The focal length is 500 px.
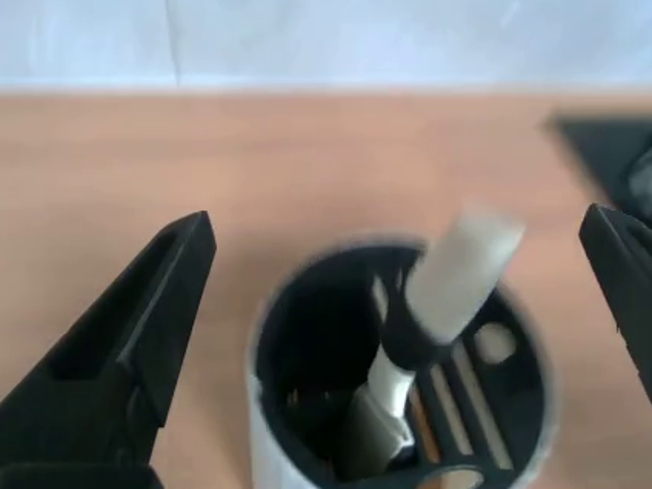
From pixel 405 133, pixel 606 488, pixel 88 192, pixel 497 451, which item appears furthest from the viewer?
pixel 405 133

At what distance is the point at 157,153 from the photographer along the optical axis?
0.580 meters

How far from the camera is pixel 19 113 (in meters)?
0.591

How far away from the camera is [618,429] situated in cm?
43.0

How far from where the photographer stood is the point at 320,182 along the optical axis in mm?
578

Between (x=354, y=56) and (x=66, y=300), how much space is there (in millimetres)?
470

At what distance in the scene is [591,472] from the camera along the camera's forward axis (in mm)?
402

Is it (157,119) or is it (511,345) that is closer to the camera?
(511,345)

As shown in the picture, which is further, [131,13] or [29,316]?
[131,13]

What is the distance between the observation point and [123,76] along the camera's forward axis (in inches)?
25.67

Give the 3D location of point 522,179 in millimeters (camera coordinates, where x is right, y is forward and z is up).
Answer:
(240, 589, 80)

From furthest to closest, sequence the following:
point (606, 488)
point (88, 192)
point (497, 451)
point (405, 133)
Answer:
1. point (405, 133)
2. point (88, 192)
3. point (606, 488)
4. point (497, 451)

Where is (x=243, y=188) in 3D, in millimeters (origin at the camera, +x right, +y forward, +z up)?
(-89, 557, 62)

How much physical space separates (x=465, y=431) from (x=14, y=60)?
669 mm

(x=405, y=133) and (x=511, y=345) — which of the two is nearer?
(x=511, y=345)

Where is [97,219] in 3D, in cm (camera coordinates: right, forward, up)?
(-22.4, 50.6, 2.5)

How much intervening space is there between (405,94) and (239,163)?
0.842 feet

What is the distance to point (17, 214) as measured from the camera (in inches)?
19.53

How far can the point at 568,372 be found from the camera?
0.461 meters

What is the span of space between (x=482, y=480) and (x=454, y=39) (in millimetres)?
597

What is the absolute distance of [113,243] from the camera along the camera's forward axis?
489mm

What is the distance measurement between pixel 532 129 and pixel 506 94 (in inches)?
2.93

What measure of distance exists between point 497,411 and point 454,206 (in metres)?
0.392
